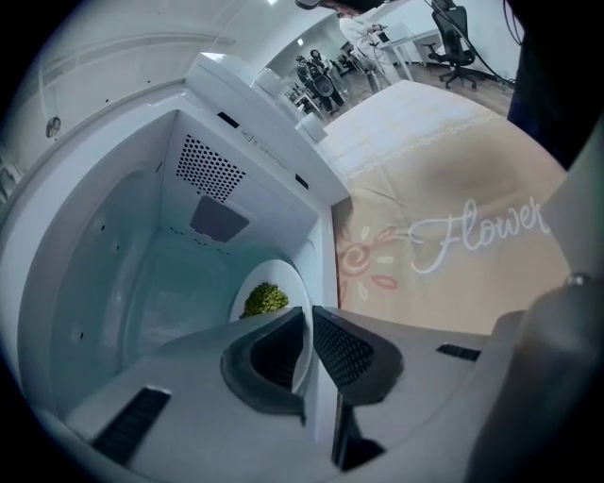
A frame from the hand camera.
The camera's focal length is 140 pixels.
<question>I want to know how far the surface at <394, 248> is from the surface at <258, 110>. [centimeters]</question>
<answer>roughly 19.8 centimeters</answer>
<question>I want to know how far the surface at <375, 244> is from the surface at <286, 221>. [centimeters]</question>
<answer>roughly 11.2 centimeters</answer>
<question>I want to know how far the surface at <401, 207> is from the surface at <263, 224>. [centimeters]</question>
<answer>roughly 17.8 centimeters</answer>
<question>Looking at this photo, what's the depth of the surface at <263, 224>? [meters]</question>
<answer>roughly 0.188 meters</answer>
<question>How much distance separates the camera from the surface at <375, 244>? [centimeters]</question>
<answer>roughly 15.8 centimeters</answer>
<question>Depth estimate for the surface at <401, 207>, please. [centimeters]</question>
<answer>roughly 15.1 centimeters</answer>
